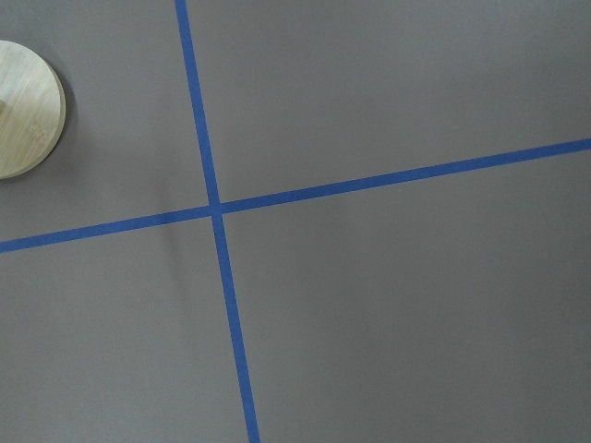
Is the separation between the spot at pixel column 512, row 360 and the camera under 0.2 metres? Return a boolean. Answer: False
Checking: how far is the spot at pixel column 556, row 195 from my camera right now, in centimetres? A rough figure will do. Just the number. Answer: 39
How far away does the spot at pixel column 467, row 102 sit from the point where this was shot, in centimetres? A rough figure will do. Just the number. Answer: 40
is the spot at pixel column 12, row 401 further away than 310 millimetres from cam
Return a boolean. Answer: True
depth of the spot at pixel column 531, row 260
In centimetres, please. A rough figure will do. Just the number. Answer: 39
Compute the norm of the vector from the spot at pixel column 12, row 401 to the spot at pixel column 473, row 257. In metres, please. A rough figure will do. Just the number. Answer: 0.44
